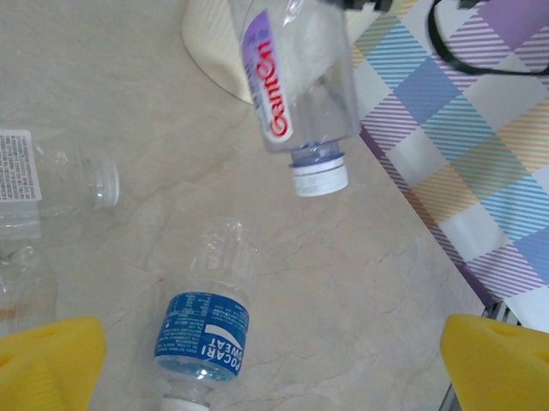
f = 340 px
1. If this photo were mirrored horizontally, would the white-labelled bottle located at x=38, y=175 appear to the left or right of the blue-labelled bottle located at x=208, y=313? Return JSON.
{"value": "right"}
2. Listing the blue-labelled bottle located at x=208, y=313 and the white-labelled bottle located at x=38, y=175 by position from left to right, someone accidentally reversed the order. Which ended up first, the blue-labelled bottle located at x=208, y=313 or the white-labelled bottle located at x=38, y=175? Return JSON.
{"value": "the blue-labelled bottle"}
